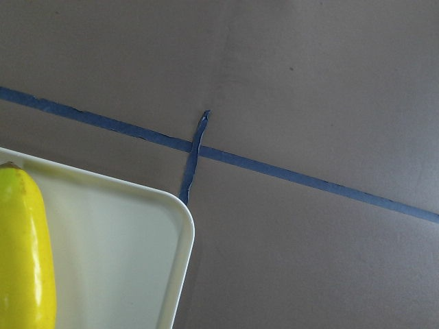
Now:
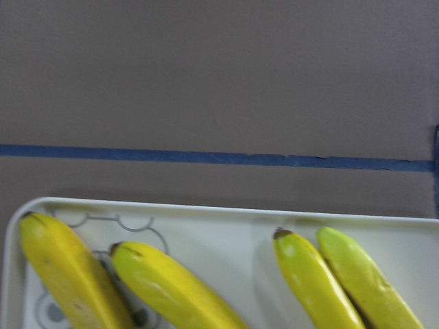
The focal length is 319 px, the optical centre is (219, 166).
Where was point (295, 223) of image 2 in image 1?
[22, 169]
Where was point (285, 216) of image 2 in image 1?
[12, 159]
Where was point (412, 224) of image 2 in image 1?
[150, 195]
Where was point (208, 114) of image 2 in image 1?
out of view
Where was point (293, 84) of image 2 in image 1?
[70, 30]
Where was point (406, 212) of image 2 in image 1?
[150, 184]
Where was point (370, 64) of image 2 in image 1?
[156, 37]
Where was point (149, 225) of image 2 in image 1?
out of view
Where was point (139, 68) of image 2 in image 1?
out of view
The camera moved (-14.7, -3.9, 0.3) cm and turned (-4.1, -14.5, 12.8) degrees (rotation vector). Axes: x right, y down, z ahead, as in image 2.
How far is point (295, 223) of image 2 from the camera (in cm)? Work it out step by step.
Same point in image 1: (22, 169)
Lens distortion: small
Without the rotation = (22, 169) rotated by (4.1, 14.5, -12.8) degrees = (122, 178)
Disparity in x = 122 - 295 = -173 px
Pixels from centre = 122 - 219 = -97 px
Depth = (focal length · move right - pixels from centre · move ahead) / disparity = (319 · (-14.7) - (-97) · 0.3) / (-173) = (-4689.3 - (-29.1)) / (-173) = -4660.2 / (-173) = 26.9 cm
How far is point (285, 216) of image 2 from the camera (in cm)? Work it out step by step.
Same point in image 1: (12, 159)
Lens distortion: small
Without the rotation = (12, 159) rotated by (4.1, 14.5, -12.8) degrees = (113, 171)
Disparity in x = 113 - 285 = -172 px
Pixels from centre = 113 - 219 = -106 px
Depth = (focal length · move right - pixels from centre · move ahead) / disparity = (319 · (-14.7) - (-106) · 0.3) / (-172) = (-4689.3 - (-31.8)) / (-172) = -4657.5 / (-172) = 27.1 cm
